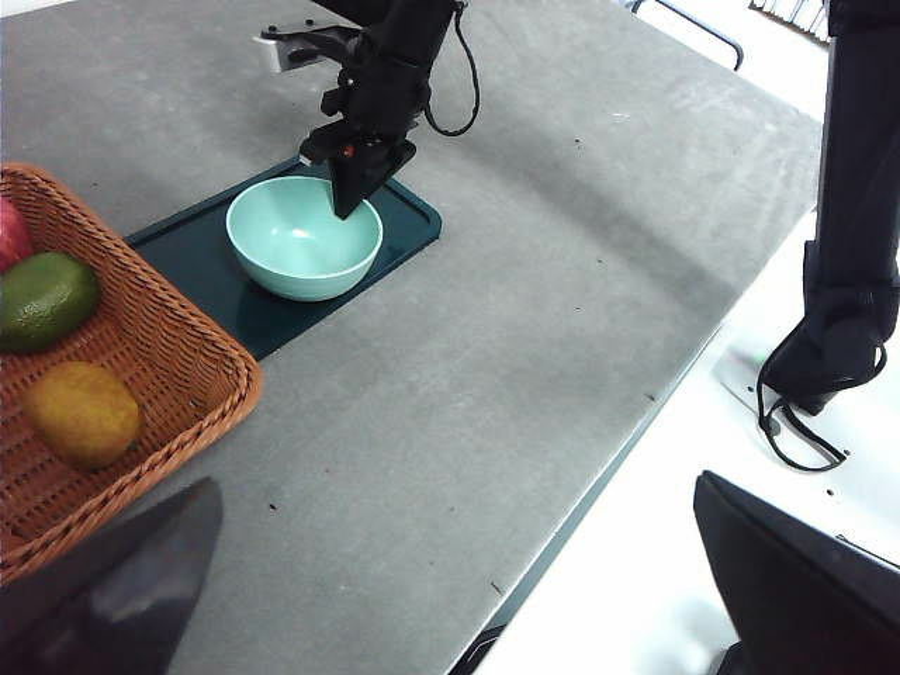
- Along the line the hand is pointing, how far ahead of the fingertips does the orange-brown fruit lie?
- 24.1 cm
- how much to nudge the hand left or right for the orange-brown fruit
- Left 22.9 cm
